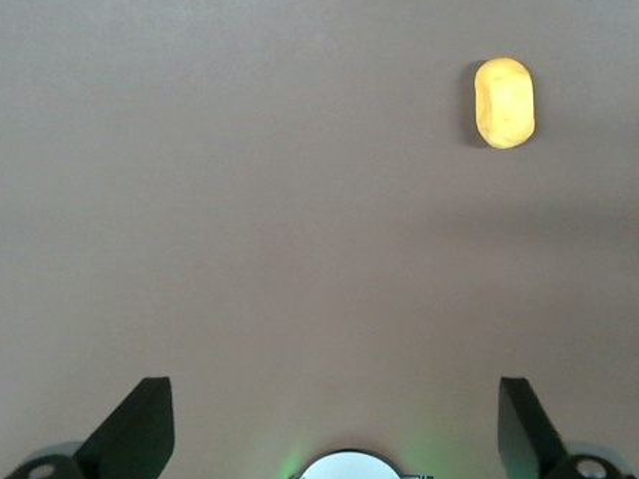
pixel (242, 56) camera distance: 0.586 meters
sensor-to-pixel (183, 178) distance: 0.640 meters
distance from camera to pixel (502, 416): 0.146 meters
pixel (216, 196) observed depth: 0.643 meters
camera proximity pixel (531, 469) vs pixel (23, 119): pixel (531, 469)
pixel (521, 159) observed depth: 0.585 meters
